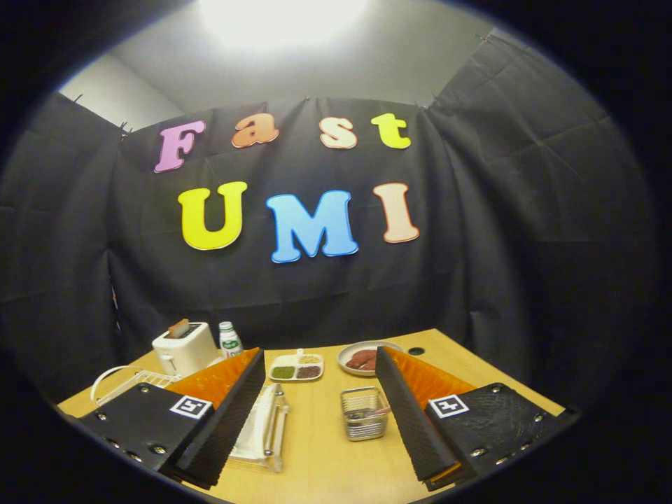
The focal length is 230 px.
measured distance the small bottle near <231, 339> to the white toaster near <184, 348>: 13.4 cm
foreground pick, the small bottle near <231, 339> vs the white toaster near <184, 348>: the white toaster
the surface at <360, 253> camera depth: 94.9 cm
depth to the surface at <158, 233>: 78.3 cm
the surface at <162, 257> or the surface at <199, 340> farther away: the surface at <162, 257>
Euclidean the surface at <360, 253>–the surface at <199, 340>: 70.5 cm
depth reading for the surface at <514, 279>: 68.4 cm
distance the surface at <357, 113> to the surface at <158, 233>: 122.3 cm
